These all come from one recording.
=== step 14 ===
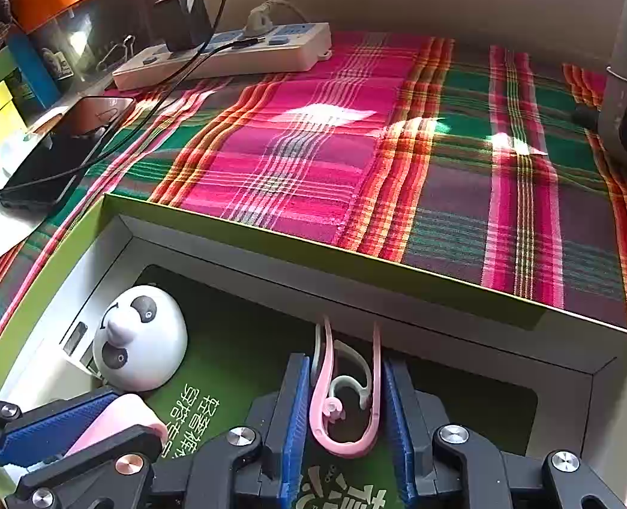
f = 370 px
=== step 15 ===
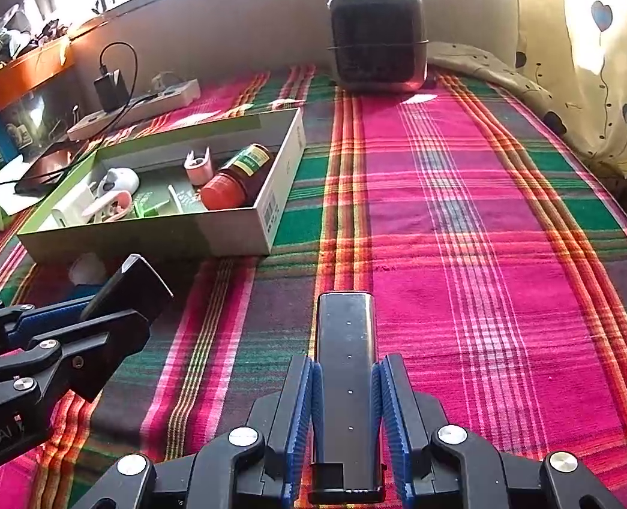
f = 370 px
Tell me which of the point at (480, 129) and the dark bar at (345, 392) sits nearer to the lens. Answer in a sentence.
In the depth comparison of the point at (480, 129) and the dark bar at (345, 392), the closer one is the dark bar at (345, 392).
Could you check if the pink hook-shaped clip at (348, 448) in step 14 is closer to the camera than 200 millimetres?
yes
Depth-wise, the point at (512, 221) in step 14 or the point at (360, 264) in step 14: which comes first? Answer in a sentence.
Of the point at (512, 221) in step 14 and the point at (360, 264) in step 14, the shallower in depth is the point at (360, 264) in step 14.
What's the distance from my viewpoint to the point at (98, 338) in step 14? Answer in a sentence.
The camera sees the point at (98, 338) in step 14 at a depth of 132 millimetres.
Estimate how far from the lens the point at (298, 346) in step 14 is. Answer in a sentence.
The point at (298, 346) in step 14 sits 139 millimetres from the camera.
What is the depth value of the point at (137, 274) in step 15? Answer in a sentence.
Measured from the camera, the point at (137, 274) in step 15 is 153 millimetres away.
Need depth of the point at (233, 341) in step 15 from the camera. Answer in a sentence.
The camera sees the point at (233, 341) in step 15 at a depth of 181 millimetres.
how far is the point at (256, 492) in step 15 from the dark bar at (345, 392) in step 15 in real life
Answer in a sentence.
The segment joining the dark bar at (345, 392) in step 15 and the point at (256, 492) in step 15 has a length of 49 millimetres.
